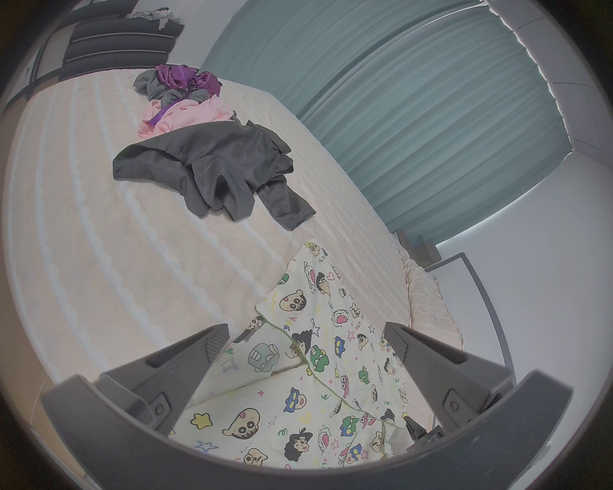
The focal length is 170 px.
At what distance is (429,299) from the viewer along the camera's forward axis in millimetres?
800

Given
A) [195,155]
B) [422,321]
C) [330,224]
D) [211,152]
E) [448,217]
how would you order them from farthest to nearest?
[448,217], [422,321], [330,224], [211,152], [195,155]

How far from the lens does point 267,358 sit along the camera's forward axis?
192mm

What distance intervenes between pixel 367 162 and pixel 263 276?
1.41 m

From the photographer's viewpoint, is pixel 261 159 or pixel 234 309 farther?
pixel 261 159

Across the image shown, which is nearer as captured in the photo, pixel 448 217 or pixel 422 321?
pixel 422 321

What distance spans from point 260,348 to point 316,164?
78.1 cm

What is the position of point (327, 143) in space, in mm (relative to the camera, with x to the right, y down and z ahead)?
(192, -899, 1321)

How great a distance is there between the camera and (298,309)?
0.27 m

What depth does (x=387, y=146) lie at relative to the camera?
1.16m

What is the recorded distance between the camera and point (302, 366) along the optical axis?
0.23 m

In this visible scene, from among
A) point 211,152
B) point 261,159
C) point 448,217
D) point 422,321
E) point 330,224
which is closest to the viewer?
point 211,152

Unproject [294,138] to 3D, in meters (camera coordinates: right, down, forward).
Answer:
(-0.059, -0.541, 0.748)

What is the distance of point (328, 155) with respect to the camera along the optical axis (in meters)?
1.04

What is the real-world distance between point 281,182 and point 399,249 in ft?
3.38

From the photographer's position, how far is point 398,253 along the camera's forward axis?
41.05 inches

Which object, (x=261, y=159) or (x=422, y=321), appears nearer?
(x=261, y=159)

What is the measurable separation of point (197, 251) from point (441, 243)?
1.91 m

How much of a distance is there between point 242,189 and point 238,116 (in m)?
0.44

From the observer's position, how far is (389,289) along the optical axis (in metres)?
0.66

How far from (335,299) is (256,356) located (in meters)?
0.23

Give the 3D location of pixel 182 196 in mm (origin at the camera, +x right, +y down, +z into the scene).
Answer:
(-216, -86, 243)

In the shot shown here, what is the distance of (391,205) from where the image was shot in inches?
55.75
